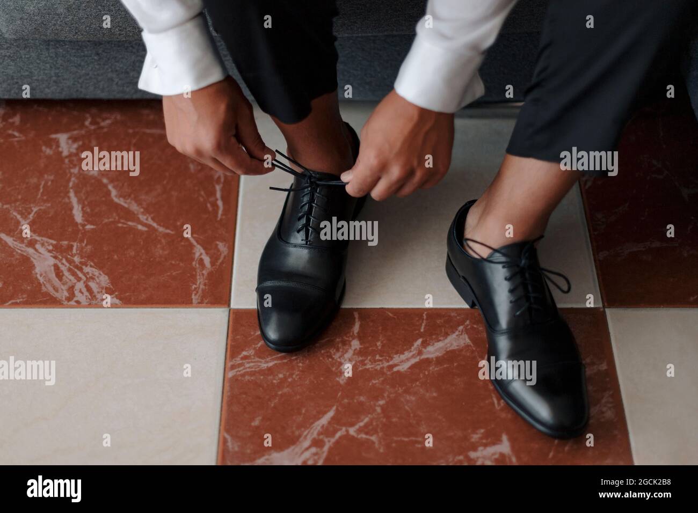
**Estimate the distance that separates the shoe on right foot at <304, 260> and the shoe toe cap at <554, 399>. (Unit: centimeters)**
Best guess: 30.3cm.

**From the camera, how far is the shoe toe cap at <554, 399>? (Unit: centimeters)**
Approximately 90.4cm.

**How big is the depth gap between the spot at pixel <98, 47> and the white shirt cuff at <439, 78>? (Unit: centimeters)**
Roughly 26.7cm.

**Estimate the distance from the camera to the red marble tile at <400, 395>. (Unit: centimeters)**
Roughly 95.7cm.

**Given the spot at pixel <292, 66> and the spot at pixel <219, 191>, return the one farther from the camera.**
The spot at pixel <219, 191> is farther.

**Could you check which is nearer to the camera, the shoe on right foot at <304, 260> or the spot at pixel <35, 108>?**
Should be the shoe on right foot at <304, 260>.

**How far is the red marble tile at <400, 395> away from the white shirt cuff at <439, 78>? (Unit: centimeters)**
It comes to 34.6cm.

